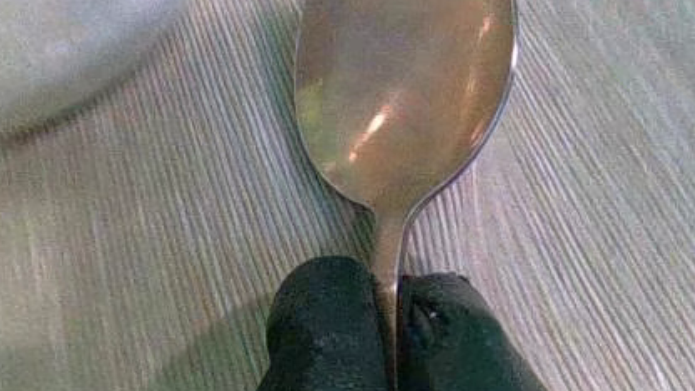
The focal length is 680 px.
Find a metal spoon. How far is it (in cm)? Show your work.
Pixel: (405, 30)
Edges: (294, 101), (477, 150)
Apparent size = √((477 - 294)² + (150 - 101)²) = 189 px
True size ≈ 3.1 cm
Distance from the camera = focal length × true size / apparent size = 680 × 3.1 / 189 = 11.2 cm
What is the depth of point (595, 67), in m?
0.129
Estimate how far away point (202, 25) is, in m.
0.140
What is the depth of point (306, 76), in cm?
11.6
